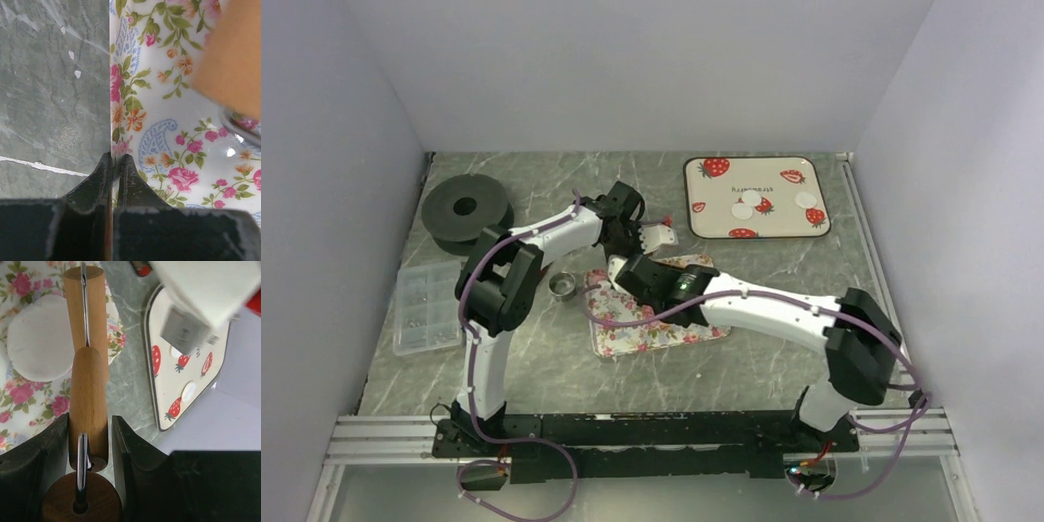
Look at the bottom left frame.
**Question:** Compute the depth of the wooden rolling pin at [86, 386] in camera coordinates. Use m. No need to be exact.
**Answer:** 0.14 m

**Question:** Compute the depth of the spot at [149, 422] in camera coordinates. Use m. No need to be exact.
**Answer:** 0.52 m

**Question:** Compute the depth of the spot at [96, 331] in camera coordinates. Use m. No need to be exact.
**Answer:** 0.18 m

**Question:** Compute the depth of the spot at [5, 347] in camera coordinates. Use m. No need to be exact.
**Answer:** 0.20 m

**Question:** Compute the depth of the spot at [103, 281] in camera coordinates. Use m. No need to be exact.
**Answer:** 0.17 m

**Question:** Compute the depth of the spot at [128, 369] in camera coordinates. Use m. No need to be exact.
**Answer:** 0.37 m

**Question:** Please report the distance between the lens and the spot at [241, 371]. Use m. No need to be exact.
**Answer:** 0.68 m

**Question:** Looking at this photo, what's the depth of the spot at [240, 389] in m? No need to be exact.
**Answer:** 0.72 m

